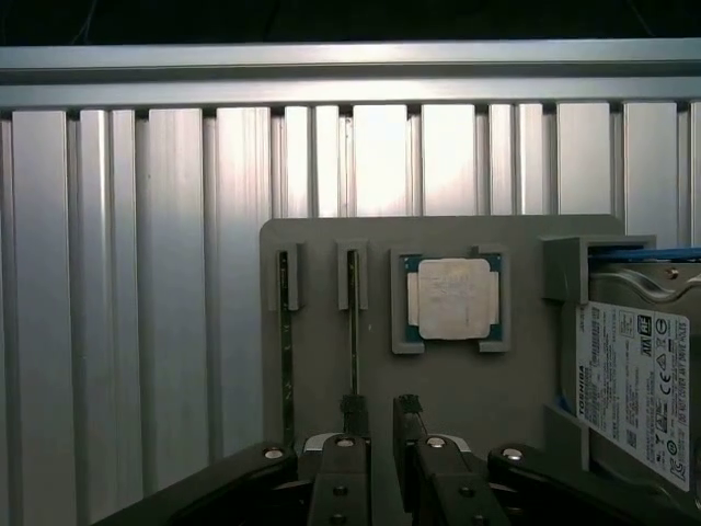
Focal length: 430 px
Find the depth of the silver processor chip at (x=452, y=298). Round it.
about 23 cm
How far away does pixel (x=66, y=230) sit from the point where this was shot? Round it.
about 25 cm
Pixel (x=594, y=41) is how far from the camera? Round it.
about 25 cm
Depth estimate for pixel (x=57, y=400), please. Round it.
about 25 cm
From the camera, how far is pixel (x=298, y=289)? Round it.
about 23 cm
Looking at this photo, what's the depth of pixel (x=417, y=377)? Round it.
about 24 cm
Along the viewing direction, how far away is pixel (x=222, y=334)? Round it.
about 25 cm
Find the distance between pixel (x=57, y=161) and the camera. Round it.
about 25 cm
